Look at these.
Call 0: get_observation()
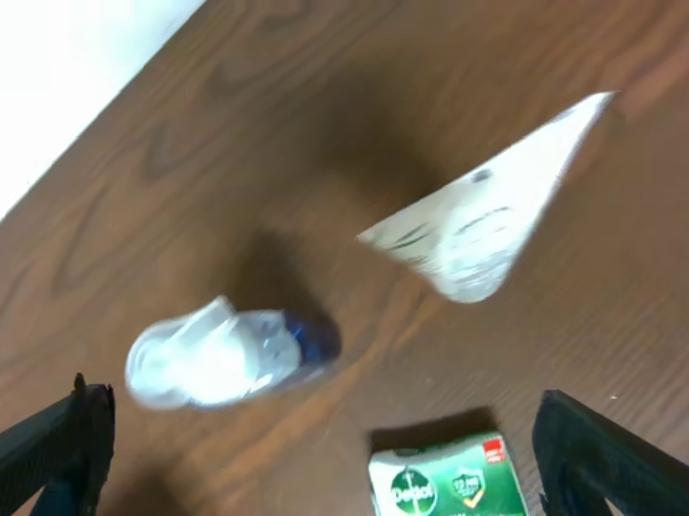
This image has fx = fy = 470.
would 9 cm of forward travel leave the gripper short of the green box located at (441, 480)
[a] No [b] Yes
b
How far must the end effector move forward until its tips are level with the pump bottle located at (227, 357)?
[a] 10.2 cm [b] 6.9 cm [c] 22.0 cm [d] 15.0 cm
a
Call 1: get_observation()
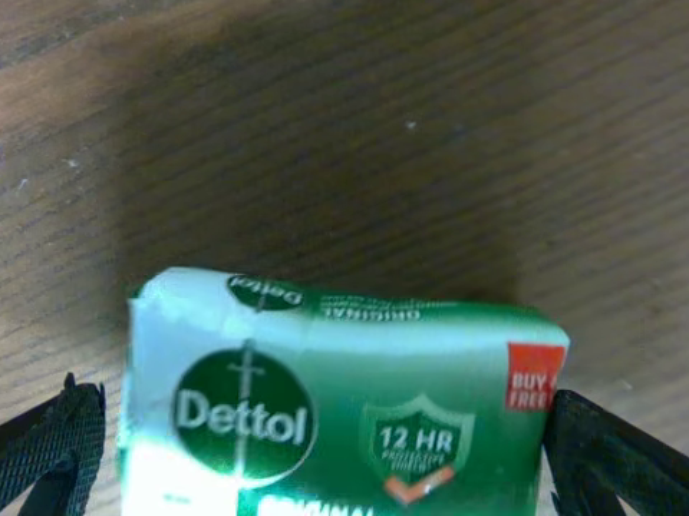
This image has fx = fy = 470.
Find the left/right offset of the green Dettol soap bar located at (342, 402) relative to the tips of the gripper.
Right: 0.4 cm
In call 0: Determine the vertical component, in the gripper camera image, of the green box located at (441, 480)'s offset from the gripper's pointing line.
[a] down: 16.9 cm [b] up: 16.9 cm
a
